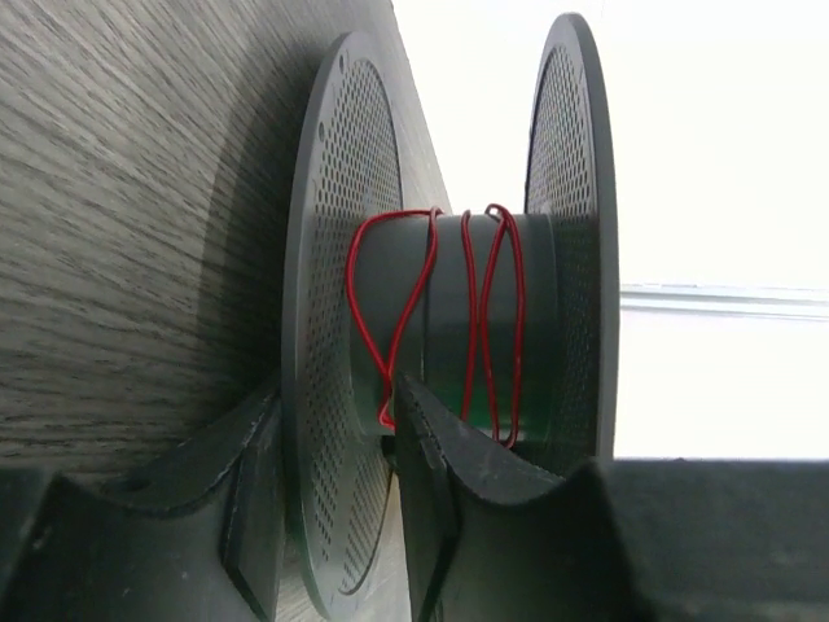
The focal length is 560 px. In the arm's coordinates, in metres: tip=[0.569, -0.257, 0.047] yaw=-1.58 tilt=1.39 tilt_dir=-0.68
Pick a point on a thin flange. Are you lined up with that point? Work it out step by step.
Thin flange: pixel (346, 188)
Going straight down, the gripper lands at: (342, 381)
Error right in the image ~ 0.016 m
Error up in the image ~ 0.055 m
Image right, in the arm's axes = (cos(yaw), sin(yaw)) = (cos(-1.58), sin(-1.58)) = (-0.009, -1.000)
Image up, in the arm's axes = (-sin(yaw), cos(yaw)) = (1.000, -0.009)
Move = error right * image right + error up * image up = 0.016 * (-0.009, -1.000) + 0.055 * (1.000, -0.009) = (0.055, -0.016) m
Goal = tip + move = (0.569, -0.257) + (0.055, -0.016) = (0.624, -0.273) m
Length of the move = sqrt(0.055**2 + (-0.016)**2) = 0.057 m
Lined up (within 0.02 m)? 0.057 >= 0.02, so no
